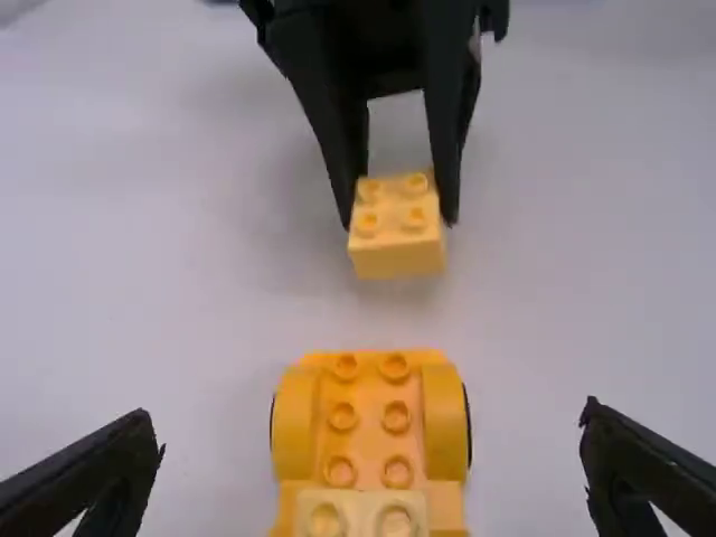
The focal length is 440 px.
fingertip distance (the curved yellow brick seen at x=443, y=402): 3.5 centimeters
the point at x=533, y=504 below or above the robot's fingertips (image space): Below
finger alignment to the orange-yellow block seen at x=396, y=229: Right: 0.9 centimeters, up: 2.0 centimeters
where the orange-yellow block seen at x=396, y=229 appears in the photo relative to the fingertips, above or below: Above
